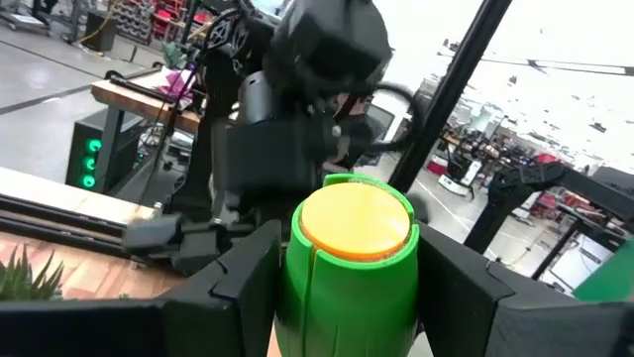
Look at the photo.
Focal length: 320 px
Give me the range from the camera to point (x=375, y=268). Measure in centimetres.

Roughly 7 centimeters from the viewpoint.

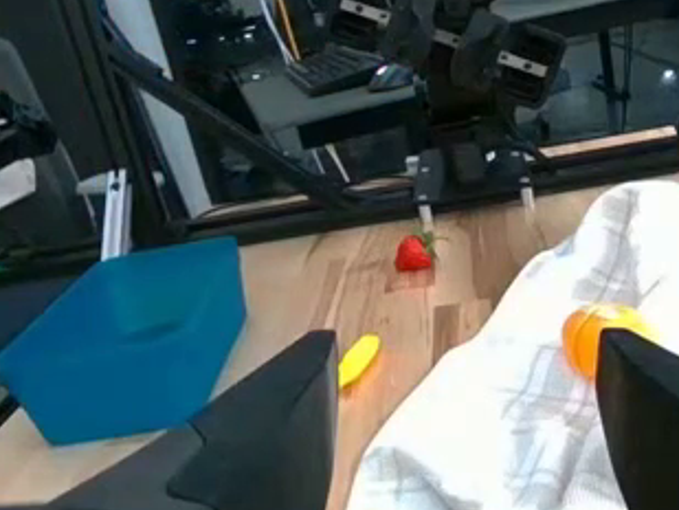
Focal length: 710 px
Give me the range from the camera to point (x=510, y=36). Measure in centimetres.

Roughly 56 centimeters from the viewpoint.

